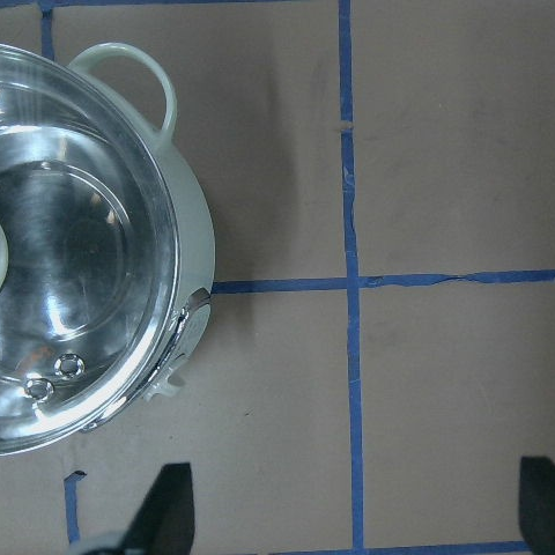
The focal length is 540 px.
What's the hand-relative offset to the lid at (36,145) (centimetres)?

Left by 21.4 centimeters / up by 12.8 centimeters / forward by 24.6 centimeters.

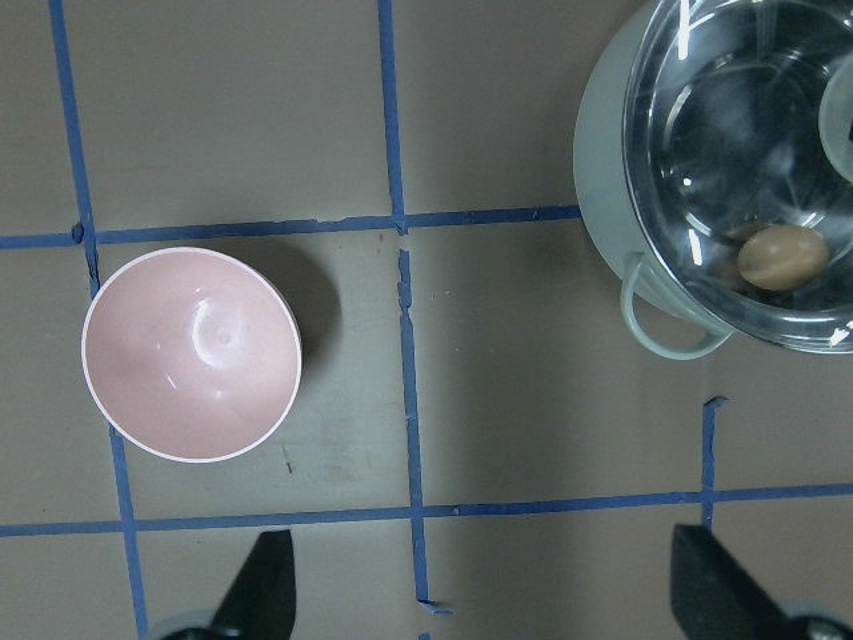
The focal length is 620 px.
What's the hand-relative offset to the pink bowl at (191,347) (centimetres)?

Left by 19.8 centimeters / up by 0.3 centimeters / forward by 31.5 centimeters.

